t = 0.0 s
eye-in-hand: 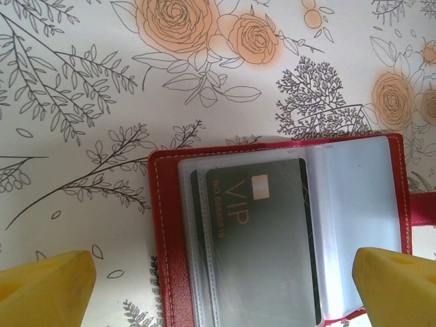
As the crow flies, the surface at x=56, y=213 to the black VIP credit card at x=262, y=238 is 8.8 cm.
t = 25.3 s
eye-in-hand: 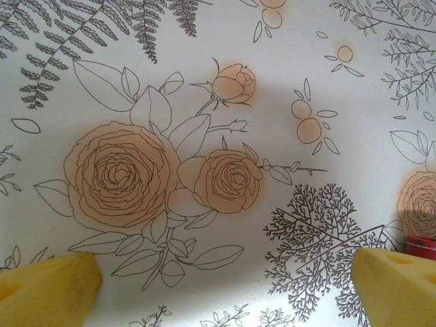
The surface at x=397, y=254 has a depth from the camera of 8.3 cm.
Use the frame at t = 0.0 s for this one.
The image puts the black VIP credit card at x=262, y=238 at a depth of 12.4 cm.
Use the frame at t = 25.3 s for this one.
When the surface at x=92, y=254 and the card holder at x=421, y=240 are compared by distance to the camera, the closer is the surface at x=92, y=254.
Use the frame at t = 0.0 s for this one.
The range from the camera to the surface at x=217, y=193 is 11.7 cm.
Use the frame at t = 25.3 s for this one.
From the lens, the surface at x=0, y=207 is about 8.8 cm away.
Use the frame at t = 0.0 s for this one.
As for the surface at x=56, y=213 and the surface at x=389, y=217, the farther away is the surface at x=389, y=217.
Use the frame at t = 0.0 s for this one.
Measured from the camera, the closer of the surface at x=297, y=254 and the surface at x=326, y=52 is the surface at x=297, y=254.
